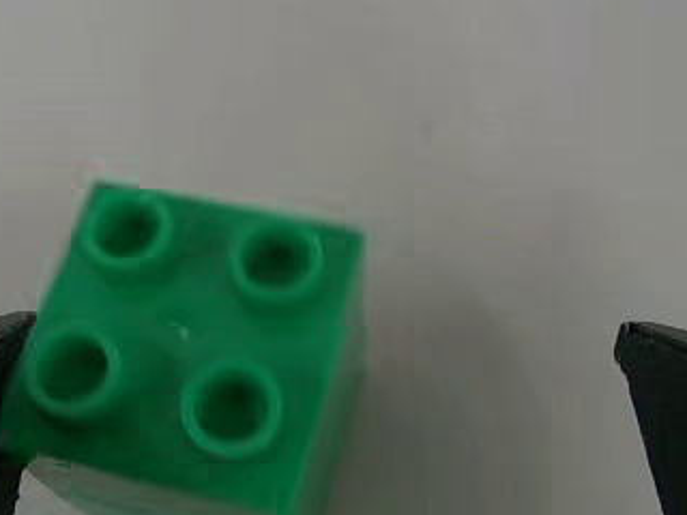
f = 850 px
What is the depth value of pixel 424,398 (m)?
0.118m

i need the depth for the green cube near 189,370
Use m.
0.088m

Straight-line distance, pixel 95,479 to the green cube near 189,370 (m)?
0.016m

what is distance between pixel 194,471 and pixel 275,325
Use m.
0.018m

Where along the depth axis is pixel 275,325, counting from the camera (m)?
0.091m

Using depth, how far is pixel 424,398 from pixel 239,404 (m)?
0.039m

